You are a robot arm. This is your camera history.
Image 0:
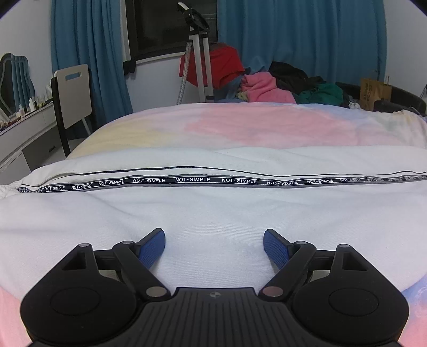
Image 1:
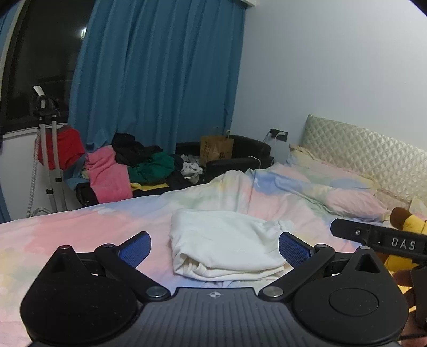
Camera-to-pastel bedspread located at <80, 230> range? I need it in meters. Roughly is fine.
0.5 m
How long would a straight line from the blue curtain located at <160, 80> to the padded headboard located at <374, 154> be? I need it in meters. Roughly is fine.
1.8 m
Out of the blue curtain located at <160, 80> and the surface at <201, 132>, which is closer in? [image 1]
the blue curtain located at <160, 80>
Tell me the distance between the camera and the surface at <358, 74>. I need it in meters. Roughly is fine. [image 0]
1.2 m
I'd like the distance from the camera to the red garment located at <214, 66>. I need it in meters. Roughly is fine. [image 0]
1.2 m
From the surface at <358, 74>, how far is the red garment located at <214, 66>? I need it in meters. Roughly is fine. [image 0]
1.3 m
